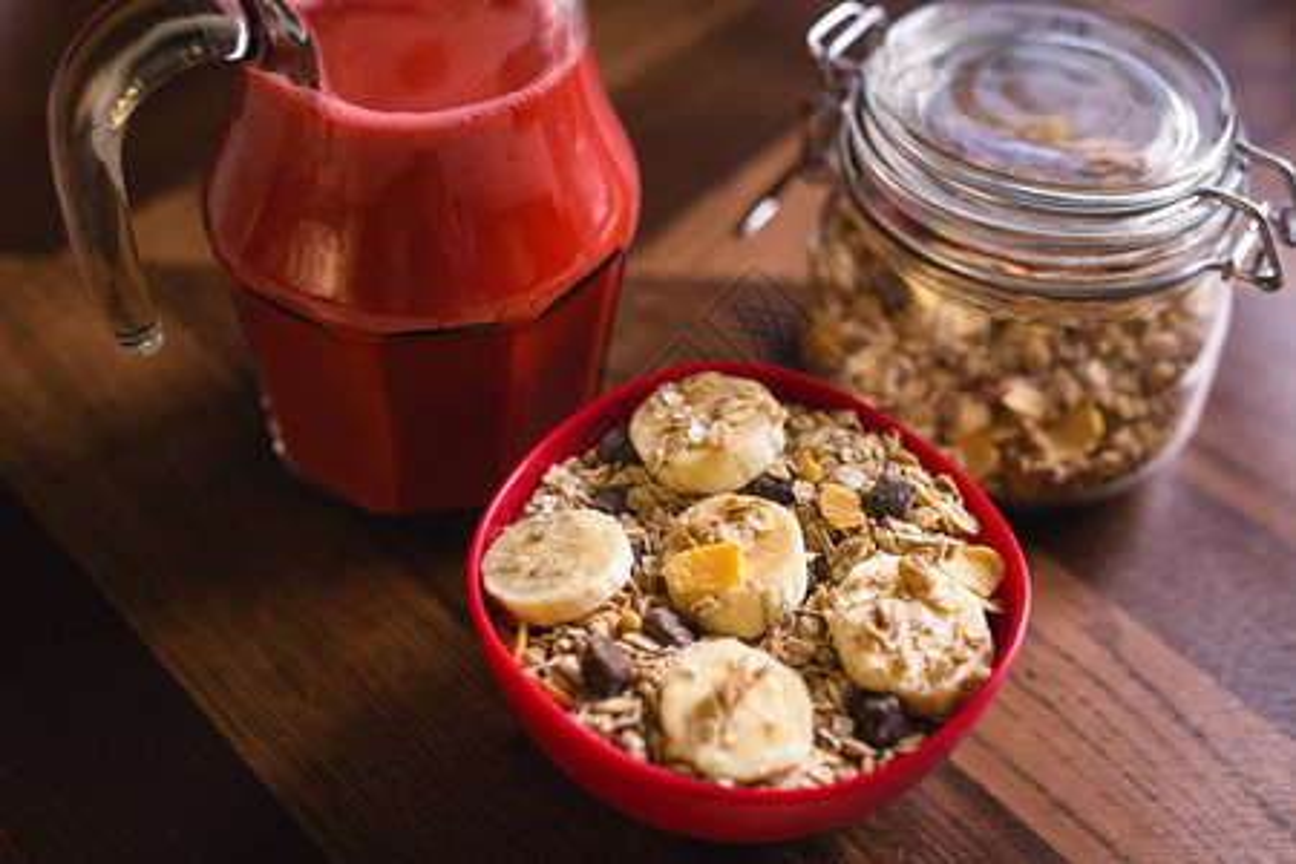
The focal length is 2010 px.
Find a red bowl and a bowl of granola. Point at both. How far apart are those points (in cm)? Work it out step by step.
Red bowl: pixel (692, 793), depth ≈ 40.4 cm
Bowl of granola: pixel (744, 603), depth ≈ 43.3 cm
Gap across the image ≈ 3.8 cm
Depth gap = 43.3 - 40.4 = 2.9 cm
Distance = √(gap across the image² + depth gap²) = √(3.8² + 2.9²) = 4.8 cm
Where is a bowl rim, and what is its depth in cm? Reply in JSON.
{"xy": [807, 396], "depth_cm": 48.8}
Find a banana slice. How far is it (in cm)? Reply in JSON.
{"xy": [911, 635], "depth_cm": 42.7}
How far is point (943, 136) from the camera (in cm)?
50.5
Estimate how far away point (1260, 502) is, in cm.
53.8
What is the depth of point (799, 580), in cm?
44.0
